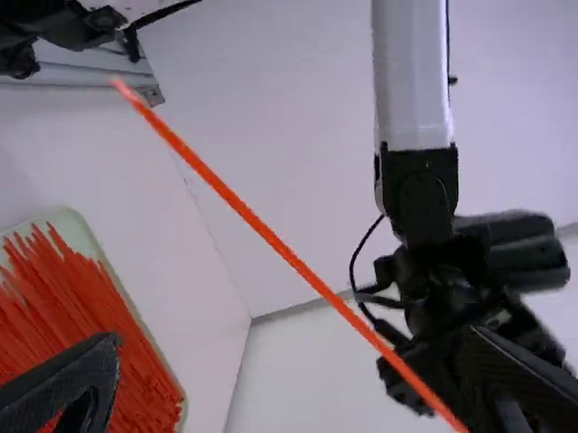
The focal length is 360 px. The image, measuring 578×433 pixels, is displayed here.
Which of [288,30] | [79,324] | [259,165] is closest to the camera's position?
[79,324]

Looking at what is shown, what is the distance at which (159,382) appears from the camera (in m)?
0.530

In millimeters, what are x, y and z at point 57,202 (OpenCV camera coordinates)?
(-309, -24, 465)

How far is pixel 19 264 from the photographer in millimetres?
380

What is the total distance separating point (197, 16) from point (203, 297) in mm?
607

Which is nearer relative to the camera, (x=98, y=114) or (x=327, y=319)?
(x=98, y=114)

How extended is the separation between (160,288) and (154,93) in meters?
0.447

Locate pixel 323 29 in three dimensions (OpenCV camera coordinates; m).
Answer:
(0.071, -0.408, 0.749)

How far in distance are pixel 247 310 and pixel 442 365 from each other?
84.1cm

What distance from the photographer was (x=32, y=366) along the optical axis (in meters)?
0.352

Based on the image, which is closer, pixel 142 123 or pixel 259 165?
pixel 142 123

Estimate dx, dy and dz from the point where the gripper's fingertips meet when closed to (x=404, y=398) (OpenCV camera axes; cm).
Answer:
(7.3, 8.1, 13.3)

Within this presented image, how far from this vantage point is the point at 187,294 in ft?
2.350

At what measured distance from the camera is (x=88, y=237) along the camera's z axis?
492 mm

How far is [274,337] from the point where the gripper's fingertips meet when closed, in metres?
0.879

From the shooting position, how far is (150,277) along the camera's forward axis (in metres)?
0.612

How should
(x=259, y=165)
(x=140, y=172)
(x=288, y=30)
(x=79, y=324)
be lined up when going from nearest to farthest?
(x=79, y=324)
(x=140, y=172)
(x=288, y=30)
(x=259, y=165)

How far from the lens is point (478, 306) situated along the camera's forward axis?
0.717 ft

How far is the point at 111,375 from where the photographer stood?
91 mm

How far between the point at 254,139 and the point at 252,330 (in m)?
0.521

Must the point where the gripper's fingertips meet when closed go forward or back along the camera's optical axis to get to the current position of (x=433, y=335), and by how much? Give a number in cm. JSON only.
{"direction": "forward", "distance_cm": 13.0}

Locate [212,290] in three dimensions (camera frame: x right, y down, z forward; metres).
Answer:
(-0.182, 0.165, 0.832)

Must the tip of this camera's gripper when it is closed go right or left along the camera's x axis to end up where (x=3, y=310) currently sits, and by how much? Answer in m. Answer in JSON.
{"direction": "left", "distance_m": 0.283}

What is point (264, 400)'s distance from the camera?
2.450 ft

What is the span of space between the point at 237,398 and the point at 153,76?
2.435 feet

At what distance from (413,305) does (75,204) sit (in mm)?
465

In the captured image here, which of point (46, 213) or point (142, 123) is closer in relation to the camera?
point (46, 213)
